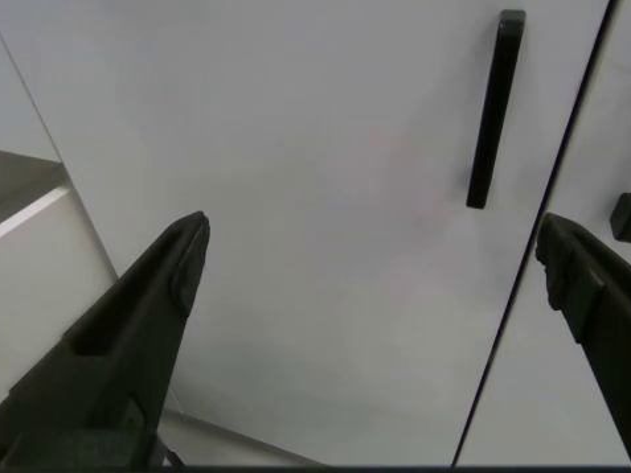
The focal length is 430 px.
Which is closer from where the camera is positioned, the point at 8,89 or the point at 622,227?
the point at 622,227

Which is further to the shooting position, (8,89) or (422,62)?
(8,89)

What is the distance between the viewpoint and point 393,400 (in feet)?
1.381

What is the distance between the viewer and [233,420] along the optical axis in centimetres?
60.9

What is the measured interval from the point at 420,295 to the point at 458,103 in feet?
0.492

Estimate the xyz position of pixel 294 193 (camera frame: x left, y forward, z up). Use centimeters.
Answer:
(1.5, 32.4, 3.2)

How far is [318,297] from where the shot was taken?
15.05 inches

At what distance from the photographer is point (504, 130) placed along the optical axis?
23.5 cm

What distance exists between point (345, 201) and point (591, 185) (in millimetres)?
153

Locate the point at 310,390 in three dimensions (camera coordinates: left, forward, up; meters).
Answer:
(0.005, 0.476, -0.169)

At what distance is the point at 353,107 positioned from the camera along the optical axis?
0.869ft

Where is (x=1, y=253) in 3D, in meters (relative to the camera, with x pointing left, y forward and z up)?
(0.269, 0.393, -0.014)

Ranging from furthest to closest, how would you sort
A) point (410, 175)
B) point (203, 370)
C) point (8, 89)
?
point (203, 370) → point (8, 89) → point (410, 175)

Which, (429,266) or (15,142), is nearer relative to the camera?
(429,266)

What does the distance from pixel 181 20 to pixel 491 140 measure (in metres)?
0.201

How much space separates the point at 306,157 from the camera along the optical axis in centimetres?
30.1

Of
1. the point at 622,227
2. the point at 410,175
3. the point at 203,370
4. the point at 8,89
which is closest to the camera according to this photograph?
the point at 622,227

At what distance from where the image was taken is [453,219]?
280mm

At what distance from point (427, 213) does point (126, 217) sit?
0.286 m

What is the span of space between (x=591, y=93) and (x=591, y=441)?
285mm

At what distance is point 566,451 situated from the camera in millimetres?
355

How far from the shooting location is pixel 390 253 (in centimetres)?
31.8

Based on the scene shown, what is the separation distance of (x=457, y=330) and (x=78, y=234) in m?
0.380
